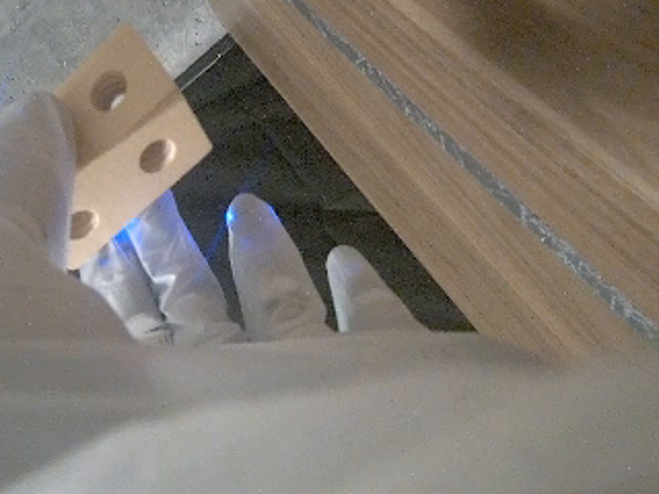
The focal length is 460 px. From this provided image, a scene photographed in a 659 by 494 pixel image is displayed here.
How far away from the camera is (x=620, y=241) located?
0.236m

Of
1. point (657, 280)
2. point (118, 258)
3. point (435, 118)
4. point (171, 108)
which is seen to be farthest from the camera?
point (435, 118)

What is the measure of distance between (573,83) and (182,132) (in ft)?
0.487

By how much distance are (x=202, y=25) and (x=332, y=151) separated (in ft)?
1.279

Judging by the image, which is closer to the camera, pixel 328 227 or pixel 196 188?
pixel 328 227

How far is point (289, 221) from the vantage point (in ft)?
2.090

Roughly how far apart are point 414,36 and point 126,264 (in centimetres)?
20.3

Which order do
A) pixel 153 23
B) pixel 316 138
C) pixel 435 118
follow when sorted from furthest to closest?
pixel 153 23 > pixel 316 138 > pixel 435 118

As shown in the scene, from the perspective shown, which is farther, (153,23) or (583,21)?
(153,23)

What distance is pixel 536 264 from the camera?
1.039 ft

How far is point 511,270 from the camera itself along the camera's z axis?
356 millimetres

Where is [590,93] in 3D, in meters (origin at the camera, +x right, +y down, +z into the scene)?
(0.086, -0.048, 0.200)

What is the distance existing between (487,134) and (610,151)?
0.241ft

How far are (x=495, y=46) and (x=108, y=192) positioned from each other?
0.577ft

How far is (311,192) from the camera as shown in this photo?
64.5 cm

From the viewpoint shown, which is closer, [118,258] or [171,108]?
[171,108]

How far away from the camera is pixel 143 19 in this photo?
2.436 ft

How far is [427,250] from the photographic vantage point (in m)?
0.512

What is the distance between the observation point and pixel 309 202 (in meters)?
0.640

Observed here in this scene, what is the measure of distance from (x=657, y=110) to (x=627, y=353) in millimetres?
152

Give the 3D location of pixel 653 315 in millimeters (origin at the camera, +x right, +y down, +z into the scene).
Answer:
(137, 31, 249)

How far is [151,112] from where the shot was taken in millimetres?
115

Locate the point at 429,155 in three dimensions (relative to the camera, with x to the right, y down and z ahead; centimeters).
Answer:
(6.3, -5.7, 35.9)
